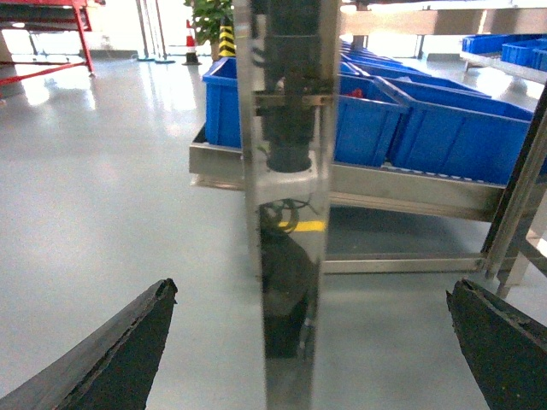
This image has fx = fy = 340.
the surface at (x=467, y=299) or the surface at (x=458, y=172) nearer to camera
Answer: The surface at (x=467, y=299).
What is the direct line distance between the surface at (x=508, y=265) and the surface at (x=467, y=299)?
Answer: Approx. 0.939 m.
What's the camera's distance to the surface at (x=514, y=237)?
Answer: Approx. 0.826 m.
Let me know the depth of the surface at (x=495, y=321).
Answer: Approx. 0.080 m.
